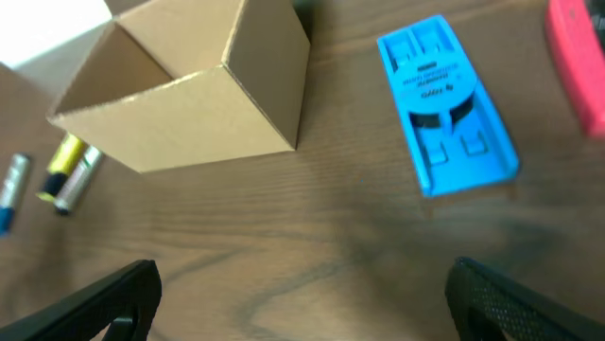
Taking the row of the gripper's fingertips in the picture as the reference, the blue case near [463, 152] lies above it.
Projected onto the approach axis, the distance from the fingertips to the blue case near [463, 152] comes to 106 mm.
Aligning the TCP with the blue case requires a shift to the right.
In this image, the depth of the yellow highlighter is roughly 411 mm.
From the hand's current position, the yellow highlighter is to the left.
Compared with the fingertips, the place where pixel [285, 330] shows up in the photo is lower.
